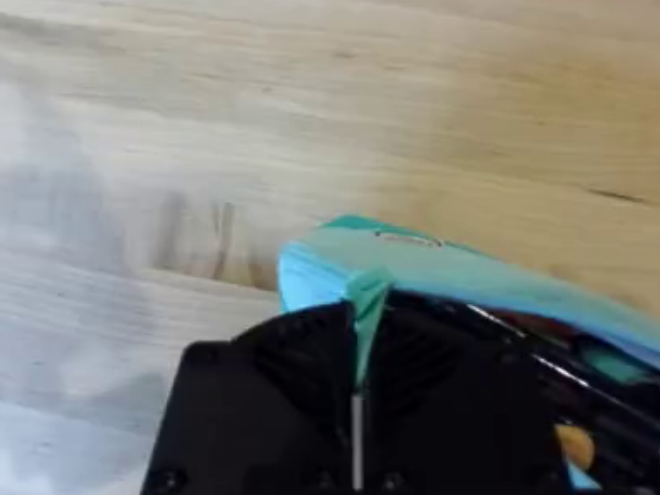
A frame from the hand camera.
Can you tell if point <160, 97> is more than 0.7 meters away from the camera? Write 1 for yes and 0 for no.

0

Is point <181, 312> more distant from the camera than 0.2 meters? Write 1 for yes and 0 for no.

1

Could you check if point <419, 101> is closer to the camera than 0.8 meters? Write 1 for yes and 0 for no.

1

How much is the distance from point <94, 201> to point <160, 97>? Tell me briefly.

Roughly 0.073 meters in a straight line.

From this vantage point, how far off is point <279, 187>? Answer in a sentence.

I'd say 0.361 meters.

Estimate the distance from the camera to point <94, 201>. Answer in a sentence.

It's about 0.371 meters away.

